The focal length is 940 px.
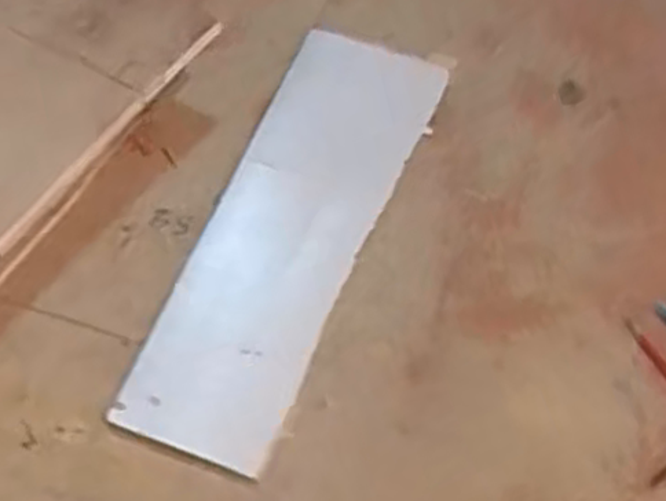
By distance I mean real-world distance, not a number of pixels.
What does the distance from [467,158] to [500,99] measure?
0.09m

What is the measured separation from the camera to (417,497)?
59.8 centimetres

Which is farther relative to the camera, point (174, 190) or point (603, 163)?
point (603, 163)

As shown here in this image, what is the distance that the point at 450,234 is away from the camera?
2.406ft

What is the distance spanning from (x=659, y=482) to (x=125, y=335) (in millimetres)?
366

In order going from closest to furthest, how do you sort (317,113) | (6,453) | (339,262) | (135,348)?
1. (6,453)
2. (135,348)
3. (339,262)
4. (317,113)

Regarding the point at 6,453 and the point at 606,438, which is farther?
the point at 606,438

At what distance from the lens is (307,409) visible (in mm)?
623

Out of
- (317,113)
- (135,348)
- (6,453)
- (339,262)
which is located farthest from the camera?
(317,113)

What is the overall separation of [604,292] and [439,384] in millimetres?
154

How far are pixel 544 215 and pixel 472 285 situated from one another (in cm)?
9.5

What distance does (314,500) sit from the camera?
0.59 metres

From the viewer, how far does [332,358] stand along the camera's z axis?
2.141ft

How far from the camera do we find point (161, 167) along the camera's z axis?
29.86 inches

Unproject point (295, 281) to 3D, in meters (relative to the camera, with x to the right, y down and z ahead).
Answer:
(-0.028, 0.023, 0.691)

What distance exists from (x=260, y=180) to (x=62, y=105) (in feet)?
0.53

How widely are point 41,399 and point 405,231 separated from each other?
299 millimetres

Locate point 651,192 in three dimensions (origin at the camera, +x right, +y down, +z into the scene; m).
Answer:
(0.259, -0.048, 0.787)

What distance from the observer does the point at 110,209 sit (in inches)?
28.06

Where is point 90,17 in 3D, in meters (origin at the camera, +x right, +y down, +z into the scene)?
(-0.204, -0.196, 0.783)

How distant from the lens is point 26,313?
2.118 ft

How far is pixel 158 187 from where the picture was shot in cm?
73.5

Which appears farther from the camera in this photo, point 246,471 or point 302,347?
point 302,347
